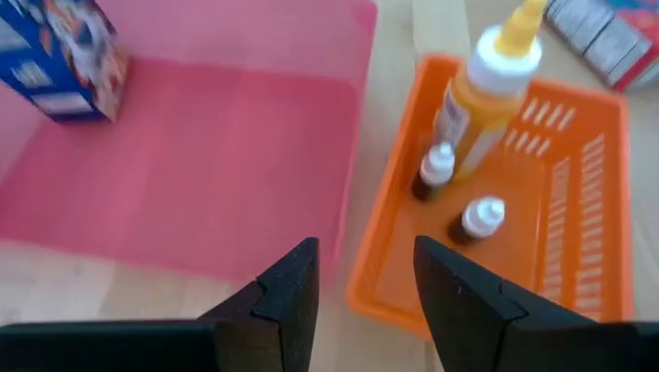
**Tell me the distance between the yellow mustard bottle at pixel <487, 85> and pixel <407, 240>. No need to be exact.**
Approx. 10 centimeters

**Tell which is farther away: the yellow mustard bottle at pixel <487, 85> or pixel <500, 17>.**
Pixel <500, 17>

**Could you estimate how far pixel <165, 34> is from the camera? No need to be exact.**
Approx. 26 centimeters

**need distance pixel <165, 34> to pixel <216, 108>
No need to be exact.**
Approx. 7 centimeters

